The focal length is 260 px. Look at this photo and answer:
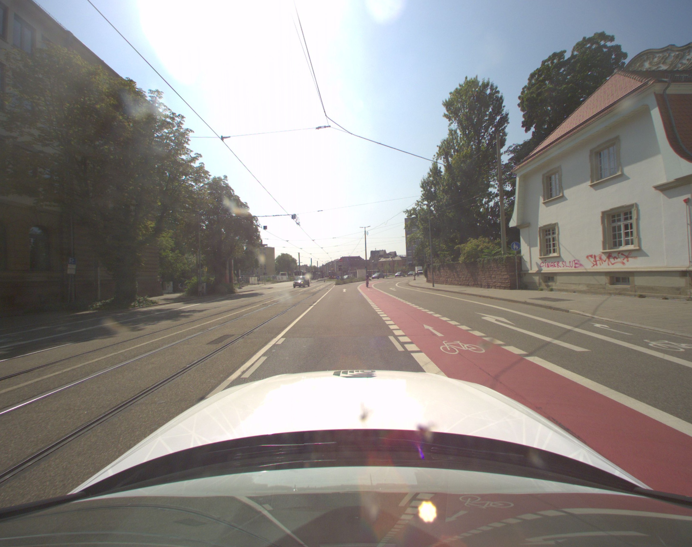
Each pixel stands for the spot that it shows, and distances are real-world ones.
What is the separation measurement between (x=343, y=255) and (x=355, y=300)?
30710 millimetres

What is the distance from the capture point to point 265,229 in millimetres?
21402

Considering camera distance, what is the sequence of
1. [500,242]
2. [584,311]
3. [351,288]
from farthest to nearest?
[351,288], [500,242], [584,311]

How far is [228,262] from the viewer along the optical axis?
103ft

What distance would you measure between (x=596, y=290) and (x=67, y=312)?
2784cm

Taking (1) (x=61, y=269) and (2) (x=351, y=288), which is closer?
(1) (x=61, y=269)

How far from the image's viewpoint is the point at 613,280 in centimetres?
1175

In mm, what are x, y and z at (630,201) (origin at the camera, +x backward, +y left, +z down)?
(-10905, -11778, -2919)

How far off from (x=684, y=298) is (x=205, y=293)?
99.9ft

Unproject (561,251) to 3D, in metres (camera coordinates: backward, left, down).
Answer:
(-14.48, -11.75, -1.10)

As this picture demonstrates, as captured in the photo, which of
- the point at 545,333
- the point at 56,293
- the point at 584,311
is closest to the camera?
the point at 545,333

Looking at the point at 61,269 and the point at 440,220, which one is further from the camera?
the point at 440,220

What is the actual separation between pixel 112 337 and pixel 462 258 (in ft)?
88.7

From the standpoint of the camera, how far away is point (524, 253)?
17.4 meters

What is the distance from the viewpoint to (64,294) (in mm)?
17909

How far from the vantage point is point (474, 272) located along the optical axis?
22.8 meters

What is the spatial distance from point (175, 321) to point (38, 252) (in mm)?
16130

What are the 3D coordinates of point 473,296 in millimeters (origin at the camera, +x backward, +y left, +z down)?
(-16281, -7696, 1530)

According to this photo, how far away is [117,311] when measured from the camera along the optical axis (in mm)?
14887

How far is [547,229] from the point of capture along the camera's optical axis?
51.3ft

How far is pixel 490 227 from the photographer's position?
25006mm

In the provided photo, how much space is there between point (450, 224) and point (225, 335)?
2849 centimetres

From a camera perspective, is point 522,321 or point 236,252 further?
point 236,252
